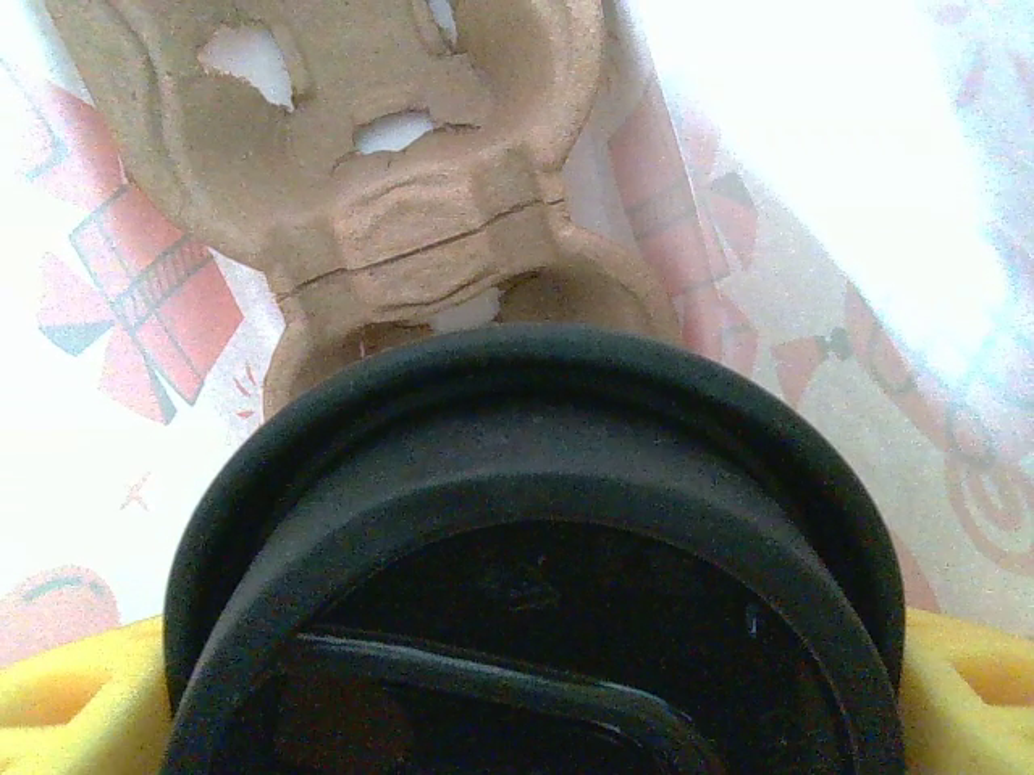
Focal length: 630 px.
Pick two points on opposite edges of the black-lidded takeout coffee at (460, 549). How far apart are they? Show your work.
Actual span ≈ 7.7 cm
Opposite edges: (178, 549), (892, 549)
Span in pixels = 892 − 178 = 714 px
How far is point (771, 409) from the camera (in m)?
0.065
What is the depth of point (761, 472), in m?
0.068
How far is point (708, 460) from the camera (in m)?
0.062
